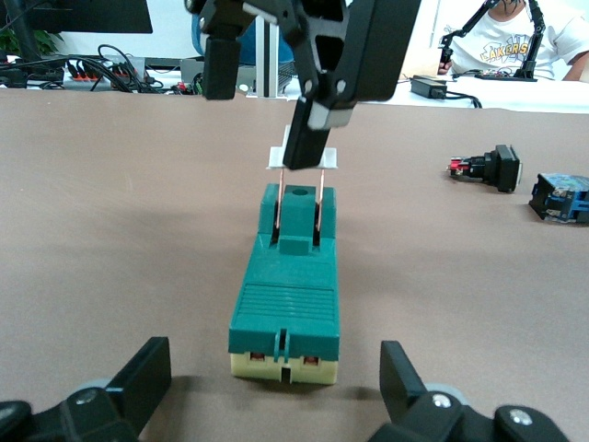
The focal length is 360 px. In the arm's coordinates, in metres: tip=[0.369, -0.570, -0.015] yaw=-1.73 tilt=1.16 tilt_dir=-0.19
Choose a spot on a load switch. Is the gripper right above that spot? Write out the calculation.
Load switch: pixel (284, 295)
Going straight down, the gripper lands at: (274, 359)
Gap right in the image ≈ 0.003 m
Gap up in the image ≈ 0.004 m
Image right, in the arm's axes = (cos(yaw), sin(yaw)) = (cos(-1.73), sin(-1.73)) = (-0.159, -0.987)
Image up, in the arm's axes = (-sin(yaw), cos(yaw)) = (0.987, -0.159)
Move = gap right × image right + gap up × image up = 0.003 × (-0.159, -0.987) + 0.004 × (0.987, -0.159) = (0.003, -0.004) m
Goal = tip + move = (0.369, -0.570) + (0.003, -0.004) = (0.372, -0.574) m
Distance to move = √(0.003² + (-0.004)²) = 0.005 m
Lined up (within 0.02 m)? 0.005 < 0.02, so yes
